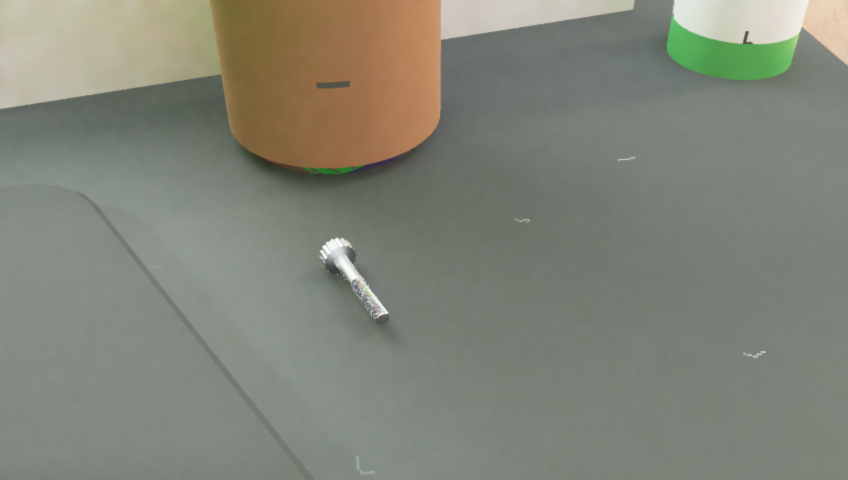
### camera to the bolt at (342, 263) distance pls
23.1 centimetres

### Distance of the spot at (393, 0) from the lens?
24.5 centimetres

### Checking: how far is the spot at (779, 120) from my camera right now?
30.6 centimetres

